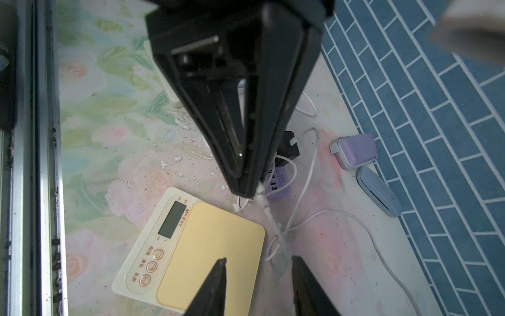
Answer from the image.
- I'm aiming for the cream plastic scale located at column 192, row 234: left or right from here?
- left
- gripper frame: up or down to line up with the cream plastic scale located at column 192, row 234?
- down
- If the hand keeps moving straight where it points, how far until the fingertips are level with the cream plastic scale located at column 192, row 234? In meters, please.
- 0.123 m
